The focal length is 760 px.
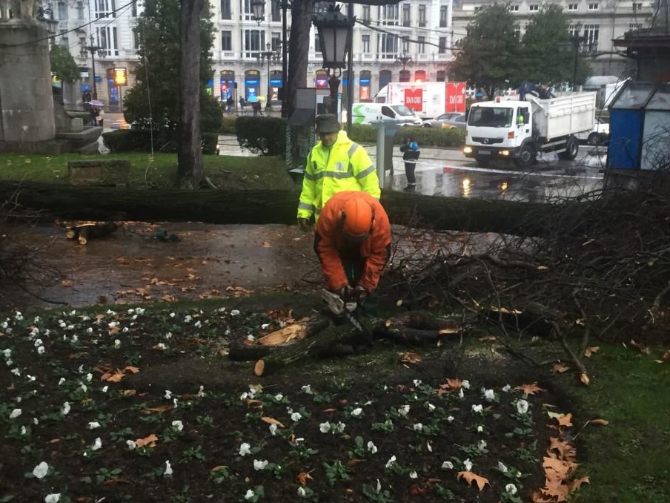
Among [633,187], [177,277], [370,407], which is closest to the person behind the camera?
[370,407]

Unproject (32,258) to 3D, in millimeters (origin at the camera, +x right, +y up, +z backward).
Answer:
(-3022, -70, -7564)

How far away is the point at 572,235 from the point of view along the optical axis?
6.93 meters

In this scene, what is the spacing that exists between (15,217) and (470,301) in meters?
5.98

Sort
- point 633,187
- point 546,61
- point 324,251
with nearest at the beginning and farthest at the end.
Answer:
point 324,251 < point 633,187 < point 546,61

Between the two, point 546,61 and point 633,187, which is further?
point 546,61

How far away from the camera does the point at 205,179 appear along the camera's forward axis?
15352 mm

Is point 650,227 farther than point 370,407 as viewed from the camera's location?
Yes

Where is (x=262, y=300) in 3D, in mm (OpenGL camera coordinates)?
(-692, -472, -7252)

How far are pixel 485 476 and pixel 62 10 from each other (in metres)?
77.2

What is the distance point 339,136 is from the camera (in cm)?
662

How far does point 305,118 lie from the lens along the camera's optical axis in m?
14.9

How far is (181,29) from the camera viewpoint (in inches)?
590

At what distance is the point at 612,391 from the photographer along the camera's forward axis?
16.3ft

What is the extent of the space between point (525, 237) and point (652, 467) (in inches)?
145

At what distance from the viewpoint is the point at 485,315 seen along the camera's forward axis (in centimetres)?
568

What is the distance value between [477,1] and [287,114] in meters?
57.5

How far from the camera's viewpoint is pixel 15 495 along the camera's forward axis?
346 centimetres

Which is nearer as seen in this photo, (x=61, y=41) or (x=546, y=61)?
(x=546, y=61)

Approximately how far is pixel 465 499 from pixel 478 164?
23.5 m

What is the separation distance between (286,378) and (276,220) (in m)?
4.65

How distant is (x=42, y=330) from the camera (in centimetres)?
599

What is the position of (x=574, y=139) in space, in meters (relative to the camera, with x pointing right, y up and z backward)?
(8.96, 4.18, -28.35)
